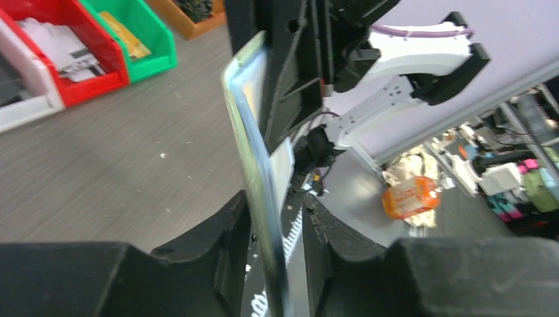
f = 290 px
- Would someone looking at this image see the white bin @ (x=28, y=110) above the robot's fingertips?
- Yes.
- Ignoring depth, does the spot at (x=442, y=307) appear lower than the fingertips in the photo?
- Yes.
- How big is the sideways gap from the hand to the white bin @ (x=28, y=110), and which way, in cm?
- Close to 34.9 centimeters to the left.
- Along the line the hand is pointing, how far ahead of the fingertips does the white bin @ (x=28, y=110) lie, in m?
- 0.225 meters in the pointing direction.
